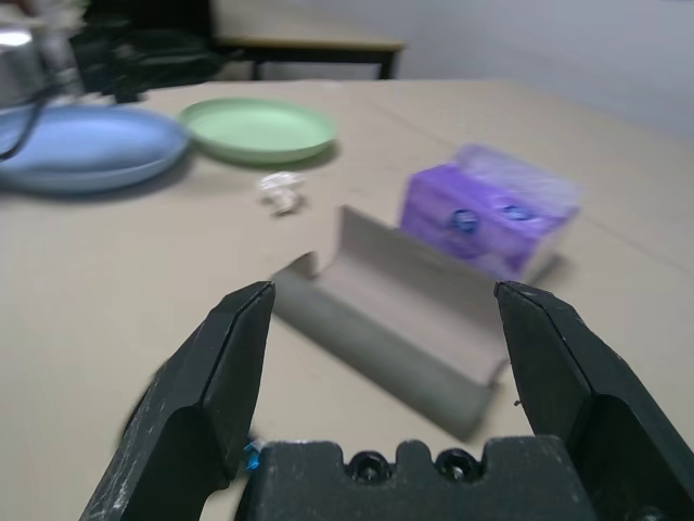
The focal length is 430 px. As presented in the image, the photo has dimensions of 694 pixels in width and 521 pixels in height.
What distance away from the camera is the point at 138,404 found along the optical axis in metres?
0.217

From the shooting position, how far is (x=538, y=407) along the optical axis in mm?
96

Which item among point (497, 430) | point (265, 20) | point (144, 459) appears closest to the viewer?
point (144, 459)

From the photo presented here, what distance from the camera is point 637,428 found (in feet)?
0.232

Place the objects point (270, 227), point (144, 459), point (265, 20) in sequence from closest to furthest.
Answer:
point (144, 459)
point (270, 227)
point (265, 20)

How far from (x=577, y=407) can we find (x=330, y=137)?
46.8 centimetres

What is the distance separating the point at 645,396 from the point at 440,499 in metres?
0.047

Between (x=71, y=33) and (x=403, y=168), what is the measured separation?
1.182 feet

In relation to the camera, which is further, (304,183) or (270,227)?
(304,183)

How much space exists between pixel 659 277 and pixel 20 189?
0.585 meters

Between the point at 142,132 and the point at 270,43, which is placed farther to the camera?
the point at 270,43

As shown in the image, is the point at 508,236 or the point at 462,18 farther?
the point at 462,18

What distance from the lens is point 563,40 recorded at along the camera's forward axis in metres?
1.310

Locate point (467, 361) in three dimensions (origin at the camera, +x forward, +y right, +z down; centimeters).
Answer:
(27.5, 8.2, 6.7)

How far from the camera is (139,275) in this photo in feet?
0.978

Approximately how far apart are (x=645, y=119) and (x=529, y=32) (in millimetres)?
484

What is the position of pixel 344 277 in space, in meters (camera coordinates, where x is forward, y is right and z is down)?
(0.330, 0.003, 0.015)

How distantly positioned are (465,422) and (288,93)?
0.658 meters

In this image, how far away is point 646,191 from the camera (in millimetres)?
596

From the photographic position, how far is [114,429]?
0.204m

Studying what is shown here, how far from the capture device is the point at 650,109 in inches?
45.10

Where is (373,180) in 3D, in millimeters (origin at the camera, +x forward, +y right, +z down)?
(491, 37, -88)

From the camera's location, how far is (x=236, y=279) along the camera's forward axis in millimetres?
311
